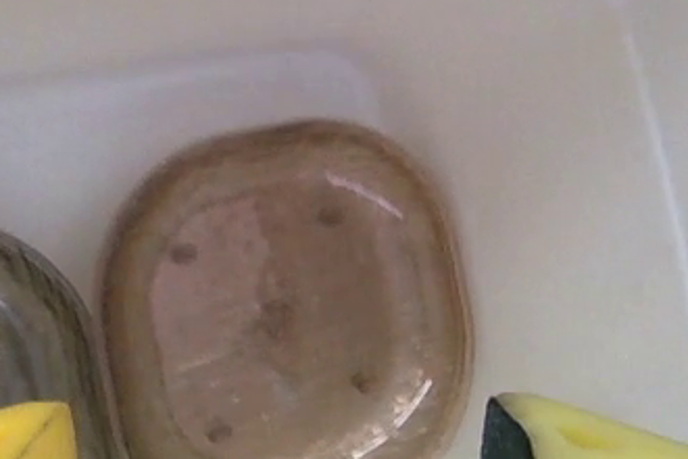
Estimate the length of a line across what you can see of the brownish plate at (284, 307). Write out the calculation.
Actual span ≈ 14.1 cm
Edges: (111, 374), (462, 297)
Span in the image = √((462 - 111)² + (374 - 297)²) = 359 px
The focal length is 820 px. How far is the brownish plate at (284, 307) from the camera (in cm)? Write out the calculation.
Depth = focal length · actual span / span in the image = 820 · 14.1 / 359 = 32.2 cm
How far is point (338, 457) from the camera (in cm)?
32.3
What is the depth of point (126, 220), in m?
0.289
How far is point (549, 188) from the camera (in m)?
0.283
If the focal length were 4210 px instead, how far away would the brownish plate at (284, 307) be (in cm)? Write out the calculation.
Depth = focal length · actual span / span in the image = 4210 · 14.1 / 359 = 165.4 cm
